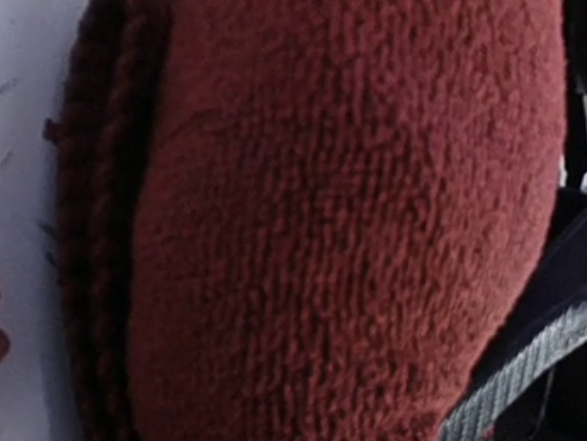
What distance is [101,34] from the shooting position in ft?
0.271

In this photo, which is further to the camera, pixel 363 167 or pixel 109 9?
pixel 109 9

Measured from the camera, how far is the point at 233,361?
0.202 feet

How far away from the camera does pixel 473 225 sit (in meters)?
0.062

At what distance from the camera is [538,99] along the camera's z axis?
63 mm

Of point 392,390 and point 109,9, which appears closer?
point 392,390

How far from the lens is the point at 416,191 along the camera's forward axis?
0.195 ft

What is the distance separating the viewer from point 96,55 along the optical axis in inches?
3.23

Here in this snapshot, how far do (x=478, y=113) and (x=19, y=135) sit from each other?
5.8 cm

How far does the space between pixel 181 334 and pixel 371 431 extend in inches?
0.96

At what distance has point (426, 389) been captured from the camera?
0.064 metres

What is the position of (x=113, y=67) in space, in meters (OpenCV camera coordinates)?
(-0.027, -0.023, 0.082)

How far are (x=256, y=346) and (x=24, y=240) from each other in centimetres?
3.6

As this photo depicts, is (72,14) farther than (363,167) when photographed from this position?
Yes

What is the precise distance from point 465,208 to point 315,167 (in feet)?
0.055

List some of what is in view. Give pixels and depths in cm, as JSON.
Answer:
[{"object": "roll", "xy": [337, 213], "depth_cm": 6.0}]

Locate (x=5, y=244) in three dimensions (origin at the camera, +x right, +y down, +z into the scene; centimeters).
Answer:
(-3.7, 0.2, 6.9)

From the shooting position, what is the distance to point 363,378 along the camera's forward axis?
2.41 inches
